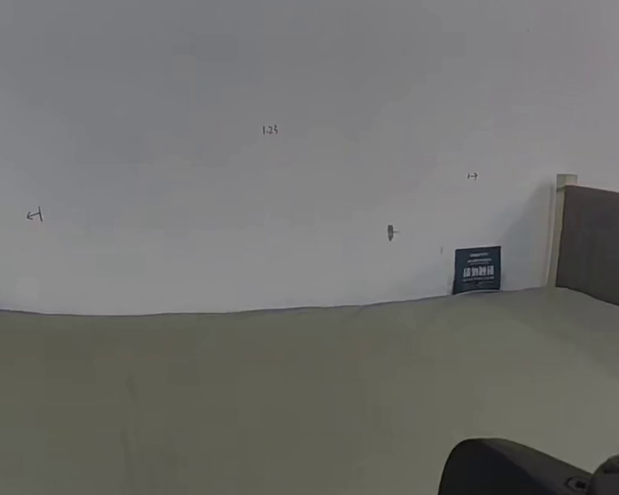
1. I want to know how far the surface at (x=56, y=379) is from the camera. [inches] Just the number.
27.0
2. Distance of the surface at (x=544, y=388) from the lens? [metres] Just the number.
0.714
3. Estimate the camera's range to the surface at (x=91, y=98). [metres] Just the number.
0.968
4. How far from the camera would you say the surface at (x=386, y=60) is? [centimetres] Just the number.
112.9
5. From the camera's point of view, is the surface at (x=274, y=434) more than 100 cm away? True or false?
false
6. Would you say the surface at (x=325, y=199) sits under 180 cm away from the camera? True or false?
true
